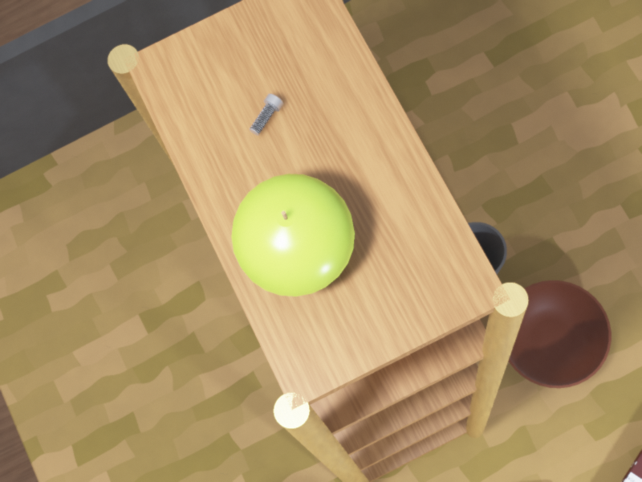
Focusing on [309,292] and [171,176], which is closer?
[309,292]

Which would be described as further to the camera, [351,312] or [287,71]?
[287,71]

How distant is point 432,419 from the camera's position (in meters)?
1.158

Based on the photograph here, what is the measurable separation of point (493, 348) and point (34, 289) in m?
0.810

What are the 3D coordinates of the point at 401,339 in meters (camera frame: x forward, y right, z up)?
(0.686, 0.050, -0.061)

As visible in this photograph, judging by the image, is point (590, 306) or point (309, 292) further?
point (590, 306)

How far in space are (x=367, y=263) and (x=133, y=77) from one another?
20.8cm

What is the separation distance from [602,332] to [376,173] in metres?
0.683

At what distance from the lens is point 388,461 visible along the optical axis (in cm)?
131.2

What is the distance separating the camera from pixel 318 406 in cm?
84.4

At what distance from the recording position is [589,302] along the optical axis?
1321mm

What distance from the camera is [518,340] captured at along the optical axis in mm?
1340

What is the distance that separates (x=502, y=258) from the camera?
4.186ft

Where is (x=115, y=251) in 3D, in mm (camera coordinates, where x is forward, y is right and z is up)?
(1433, -266, -14)

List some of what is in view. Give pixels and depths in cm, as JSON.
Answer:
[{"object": "bowl", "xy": [561, 336], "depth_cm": 134.1}]

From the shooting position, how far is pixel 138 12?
128.8 centimetres

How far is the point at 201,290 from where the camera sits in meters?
1.407

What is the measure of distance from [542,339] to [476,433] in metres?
0.151
